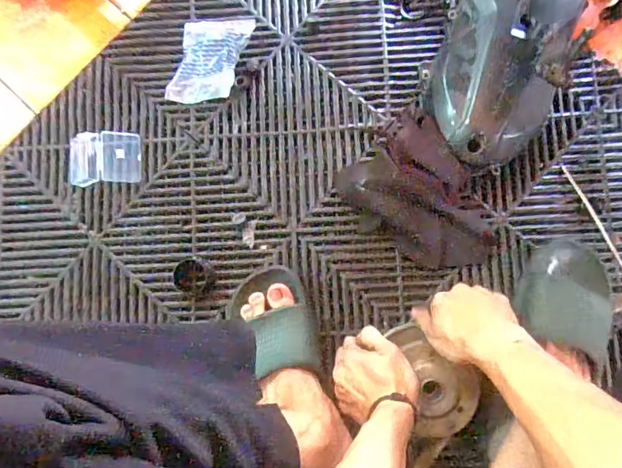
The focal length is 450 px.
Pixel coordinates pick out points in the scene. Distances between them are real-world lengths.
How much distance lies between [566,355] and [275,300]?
355 millimetres

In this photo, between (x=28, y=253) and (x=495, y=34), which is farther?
(x=28, y=253)

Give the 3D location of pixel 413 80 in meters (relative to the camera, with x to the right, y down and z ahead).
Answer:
(0.145, -0.217, 0.640)

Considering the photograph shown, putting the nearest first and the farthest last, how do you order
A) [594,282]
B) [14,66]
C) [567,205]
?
[594,282], [567,205], [14,66]

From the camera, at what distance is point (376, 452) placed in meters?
0.39

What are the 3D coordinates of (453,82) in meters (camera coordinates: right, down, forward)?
(0.179, -0.190, 0.566)

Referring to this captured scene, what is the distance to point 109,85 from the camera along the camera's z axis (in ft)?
2.20

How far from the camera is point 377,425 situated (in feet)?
1.42

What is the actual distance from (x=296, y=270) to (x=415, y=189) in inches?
7.73

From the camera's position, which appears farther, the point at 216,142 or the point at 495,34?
the point at 216,142

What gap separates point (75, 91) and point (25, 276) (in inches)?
10.99

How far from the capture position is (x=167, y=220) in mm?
645

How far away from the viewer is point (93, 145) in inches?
25.77

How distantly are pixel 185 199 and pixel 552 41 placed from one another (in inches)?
19.91

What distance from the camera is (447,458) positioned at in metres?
0.57

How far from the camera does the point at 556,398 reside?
32.2 cm

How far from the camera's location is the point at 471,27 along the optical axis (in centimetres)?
57.8

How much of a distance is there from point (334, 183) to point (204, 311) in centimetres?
25.5

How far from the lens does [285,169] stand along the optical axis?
0.65 metres

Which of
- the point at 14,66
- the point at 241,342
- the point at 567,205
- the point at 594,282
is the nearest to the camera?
the point at 241,342

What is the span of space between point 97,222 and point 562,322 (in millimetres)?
626

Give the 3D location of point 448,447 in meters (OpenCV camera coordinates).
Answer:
(0.174, 0.271, 0.572)

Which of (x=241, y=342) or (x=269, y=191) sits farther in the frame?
(x=269, y=191)
